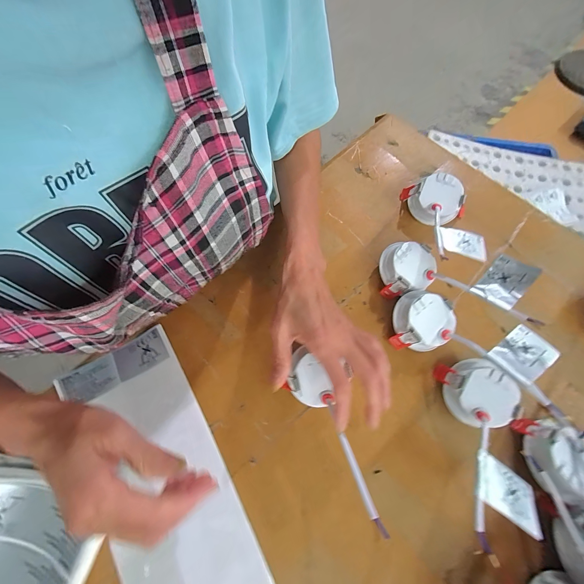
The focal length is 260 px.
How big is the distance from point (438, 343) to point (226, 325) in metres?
0.249

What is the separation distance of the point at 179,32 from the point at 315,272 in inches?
7.84

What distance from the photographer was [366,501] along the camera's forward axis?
0.214m

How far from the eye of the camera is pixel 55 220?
0.492 feet

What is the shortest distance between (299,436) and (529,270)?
300 millimetres

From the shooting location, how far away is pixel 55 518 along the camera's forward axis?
0.799 feet

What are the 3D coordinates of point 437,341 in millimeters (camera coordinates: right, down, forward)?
(166, 56, 296)

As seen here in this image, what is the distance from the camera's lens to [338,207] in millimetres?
389

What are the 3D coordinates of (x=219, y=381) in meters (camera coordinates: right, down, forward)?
(-0.085, 0.104, 0.303)

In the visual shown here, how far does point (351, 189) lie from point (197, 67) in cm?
29.6

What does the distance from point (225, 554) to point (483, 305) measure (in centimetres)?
39.8

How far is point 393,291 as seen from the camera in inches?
13.19

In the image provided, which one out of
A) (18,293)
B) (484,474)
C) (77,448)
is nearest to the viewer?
(18,293)

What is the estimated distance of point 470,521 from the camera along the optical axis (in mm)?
255

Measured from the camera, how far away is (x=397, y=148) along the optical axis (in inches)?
16.61

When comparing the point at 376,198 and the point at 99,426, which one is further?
the point at 376,198

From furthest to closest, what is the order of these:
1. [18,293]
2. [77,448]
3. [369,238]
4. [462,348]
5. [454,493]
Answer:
[369,238] → [462,348] → [454,493] → [77,448] → [18,293]

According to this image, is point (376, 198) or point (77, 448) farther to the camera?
point (376, 198)

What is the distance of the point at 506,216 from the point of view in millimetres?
385

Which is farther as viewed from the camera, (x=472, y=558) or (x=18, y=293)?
(x=472, y=558)

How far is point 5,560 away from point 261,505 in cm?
22.7

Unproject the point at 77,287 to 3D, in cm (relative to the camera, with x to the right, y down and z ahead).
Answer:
(-13.9, -0.3, 16.7)

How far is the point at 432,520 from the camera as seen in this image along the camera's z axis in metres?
0.258
